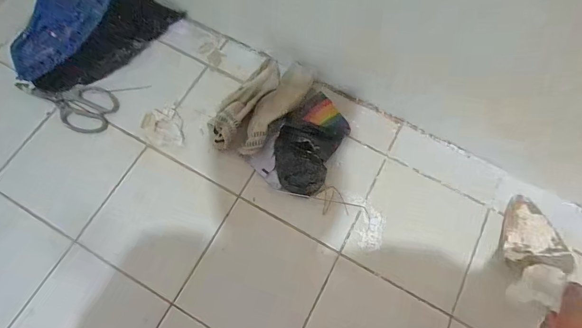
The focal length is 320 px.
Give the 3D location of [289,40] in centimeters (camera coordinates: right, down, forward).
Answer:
(-0.2, -23.7, 60.9)

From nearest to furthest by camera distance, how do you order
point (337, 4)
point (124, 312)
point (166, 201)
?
point (124, 312)
point (166, 201)
point (337, 4)

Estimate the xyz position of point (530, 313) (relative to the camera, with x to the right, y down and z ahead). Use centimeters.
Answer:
(32.4, 20.2, 42.8)

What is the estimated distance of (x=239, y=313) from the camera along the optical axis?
53.0 centimetres

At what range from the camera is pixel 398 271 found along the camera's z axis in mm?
537

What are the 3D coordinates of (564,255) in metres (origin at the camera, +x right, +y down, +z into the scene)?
(0.420, 0.141, 0.487)

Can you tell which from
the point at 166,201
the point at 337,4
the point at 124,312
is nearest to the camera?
the point at 124,312

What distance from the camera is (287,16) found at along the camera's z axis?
595 mm

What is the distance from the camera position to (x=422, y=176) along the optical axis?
0.58 m

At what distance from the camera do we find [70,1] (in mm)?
567

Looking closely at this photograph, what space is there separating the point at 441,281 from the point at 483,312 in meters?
0.07

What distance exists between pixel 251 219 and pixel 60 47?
0.47 meters

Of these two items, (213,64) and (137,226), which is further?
(213,64)

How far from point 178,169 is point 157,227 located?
0.355 feet

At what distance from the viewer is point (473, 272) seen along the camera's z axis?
0.53 m

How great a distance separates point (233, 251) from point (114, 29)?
49.2 centimetres

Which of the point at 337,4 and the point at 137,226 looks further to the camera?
the point at 337,4

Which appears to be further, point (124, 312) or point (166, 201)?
point (166, 201)

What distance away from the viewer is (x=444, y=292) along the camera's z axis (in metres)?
0.53

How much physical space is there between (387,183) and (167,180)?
1.302 feet

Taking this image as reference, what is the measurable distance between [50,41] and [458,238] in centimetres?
80.3

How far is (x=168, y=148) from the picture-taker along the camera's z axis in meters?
0.58

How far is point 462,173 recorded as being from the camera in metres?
0.62
